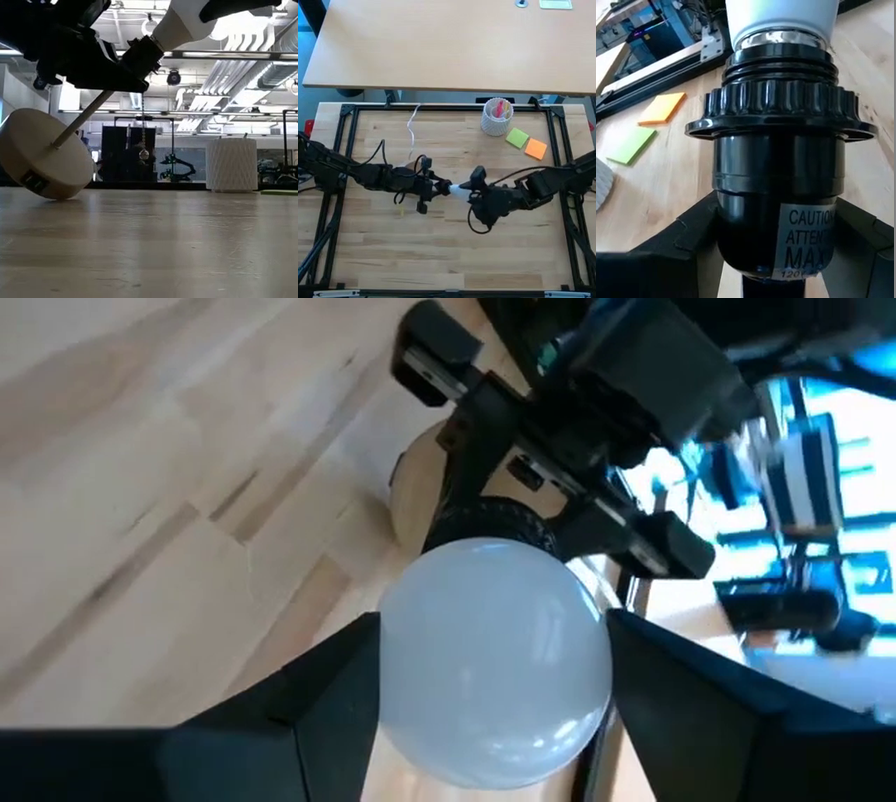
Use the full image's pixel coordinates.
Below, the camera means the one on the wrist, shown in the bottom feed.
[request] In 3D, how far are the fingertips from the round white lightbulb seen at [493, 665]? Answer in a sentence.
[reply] The gap from the gripper tips to the round white lightbulb seen at [493, 665] is around 2.0 cm.
